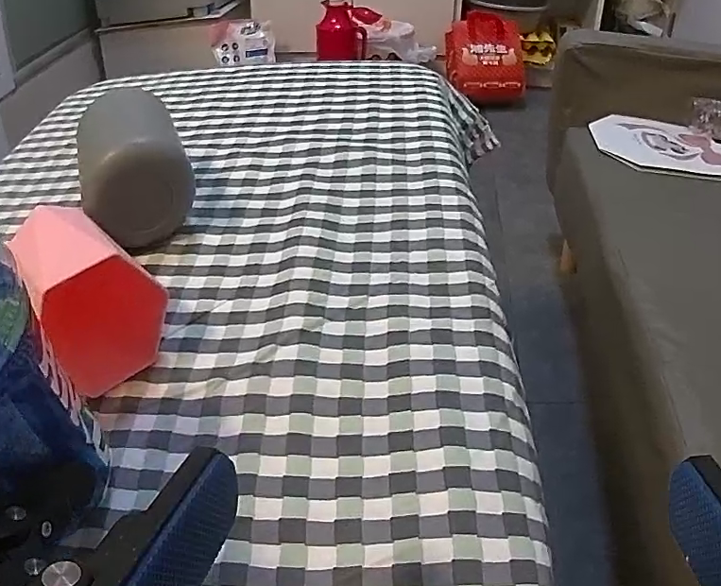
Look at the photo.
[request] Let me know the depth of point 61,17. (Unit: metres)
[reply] 1.627 metres
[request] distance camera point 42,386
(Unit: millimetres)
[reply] 169 millimetres
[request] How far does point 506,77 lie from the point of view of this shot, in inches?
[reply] 64.0 inches
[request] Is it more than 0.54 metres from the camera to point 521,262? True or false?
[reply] True
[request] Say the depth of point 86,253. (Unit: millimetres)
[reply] 228 millimetres
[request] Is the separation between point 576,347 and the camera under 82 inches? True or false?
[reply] True
